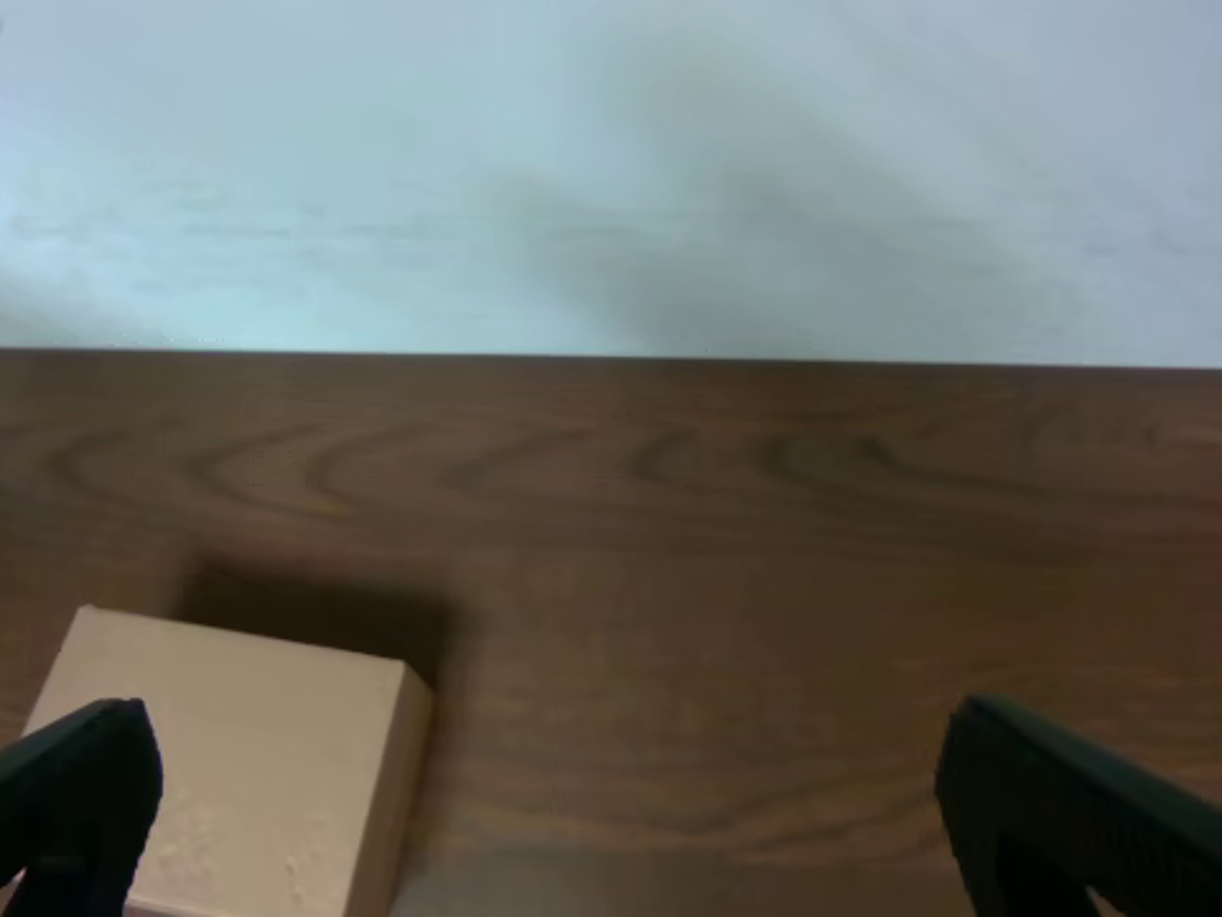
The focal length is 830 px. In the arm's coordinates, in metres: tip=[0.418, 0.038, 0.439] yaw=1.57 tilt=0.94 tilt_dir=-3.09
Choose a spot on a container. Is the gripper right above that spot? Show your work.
Container: at (245, 765)
Going straight down, the gripper lands at: (593, 881)
Error right in the image ≈ -0.178 m
Error up in the image ≈ 0.050 m
Image right, in the arm's axes = (cos(yaw), sin(yaw)) = (cos(1.57), sin(1.57)) = (0.001, 1.000)
Image up, in the arm's axes = (-sin(yaw), cos(yaw)) = (-1.000, 0.001)
Move = error right · image right + error up · image up = -0.178 · (0.001, 1.000) + 0.050 · (-1.000, 0.001) = (-0.050, -0.178) m
New position = tip + move = (0.418, 0.038) + (-0.050, -0.178) = (0.368, -0.140) m
Length of the move = √((-0.050)² + (-0.178)²) = 0.185 m
Lined up (within 0.02 m)? 0.185 ≥ 0.02, so no
